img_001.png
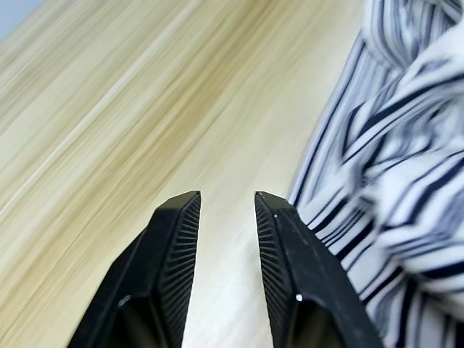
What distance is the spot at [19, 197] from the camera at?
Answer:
It's about 20.8 centimetres away.
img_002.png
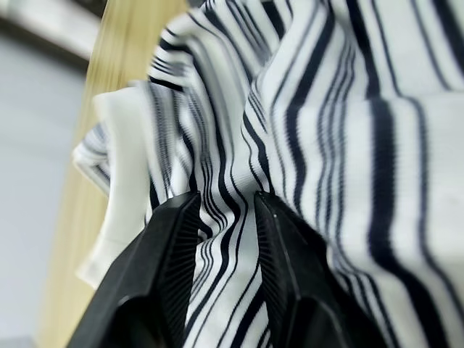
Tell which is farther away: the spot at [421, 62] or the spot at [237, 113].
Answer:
Looks like the spot at [237, 113].
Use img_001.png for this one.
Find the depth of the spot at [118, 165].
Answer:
About 18.6 centimetres.
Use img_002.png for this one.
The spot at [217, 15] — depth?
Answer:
Its depth is about 10.5 centimetres.
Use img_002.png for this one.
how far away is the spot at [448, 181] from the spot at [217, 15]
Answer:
My estimate is 11.3 centimetres.
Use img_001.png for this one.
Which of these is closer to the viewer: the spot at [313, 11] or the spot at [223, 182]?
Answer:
Going with the spot at [223, 182].
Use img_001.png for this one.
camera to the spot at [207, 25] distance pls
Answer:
Approximately 23.1 centimetres.
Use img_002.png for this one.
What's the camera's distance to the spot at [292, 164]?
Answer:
6.8 centimetres from the camera.
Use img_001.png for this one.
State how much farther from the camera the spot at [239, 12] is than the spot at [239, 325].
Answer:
It's 11.2 centimetres farther away.
